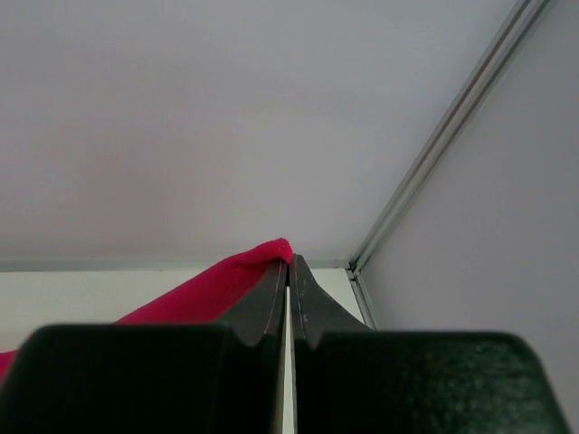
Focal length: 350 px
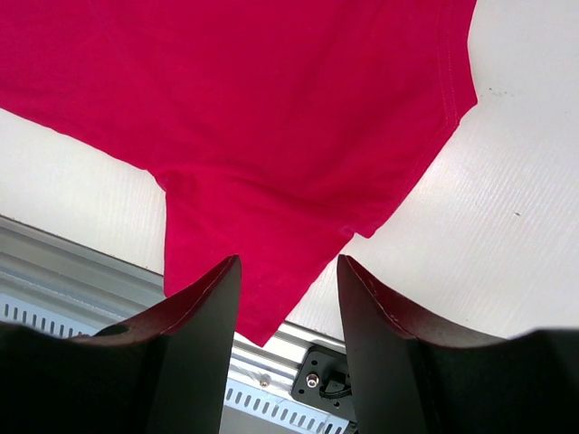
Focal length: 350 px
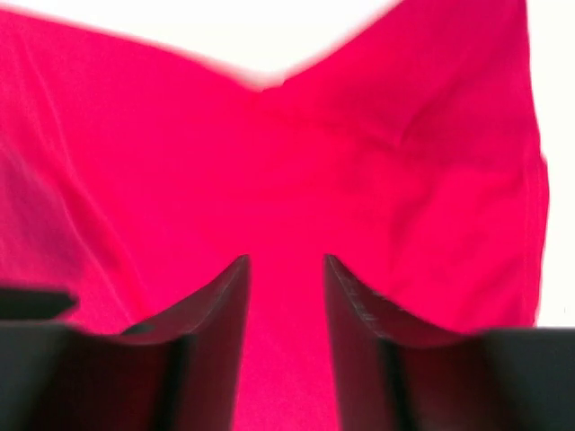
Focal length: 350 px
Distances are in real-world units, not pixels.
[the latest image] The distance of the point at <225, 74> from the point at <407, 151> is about sixteen centimetres.
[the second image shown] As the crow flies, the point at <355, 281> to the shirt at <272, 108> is twenty-three centimetres.
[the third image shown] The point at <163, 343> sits six centimetres from the camera.
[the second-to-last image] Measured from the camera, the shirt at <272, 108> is thirty-one centimetres away.
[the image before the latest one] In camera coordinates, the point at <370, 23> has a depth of twenty-eight centimetres.
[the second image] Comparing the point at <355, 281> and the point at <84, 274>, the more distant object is the point at <84, 274>.
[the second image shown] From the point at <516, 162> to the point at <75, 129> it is forty centimetres.
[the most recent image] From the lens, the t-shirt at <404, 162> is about twenty-six centimetres away.
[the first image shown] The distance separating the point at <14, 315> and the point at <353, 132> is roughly sixty-four centimetres.
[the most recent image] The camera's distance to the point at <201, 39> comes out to thirty centimetres.
